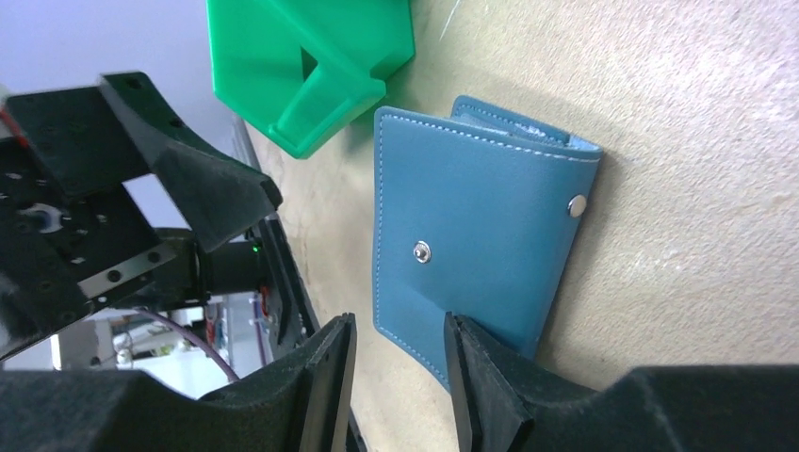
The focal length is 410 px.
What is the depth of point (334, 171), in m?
0.302
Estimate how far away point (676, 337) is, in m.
0.102
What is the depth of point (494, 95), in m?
0.152
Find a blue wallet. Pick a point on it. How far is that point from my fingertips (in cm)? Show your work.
Where the fingertips would meet: pixel (401, 304), depth: about 14.8 cm
Blue wallet: pixel (483, 173), depth: about 12.3 cm
Forward = object depth - fingertip depth = 12.3 - 14.8 = -2.5 cm
Right of the fingertips: about 2.5 cm
Down from the fingertips: about -4.4 cm
Distance = sqrt(forward^2 + right^2 + down^2) = sqrt((-2.5)^2 + 2.5^2 + (-4.4)^2) = 5.6 cm
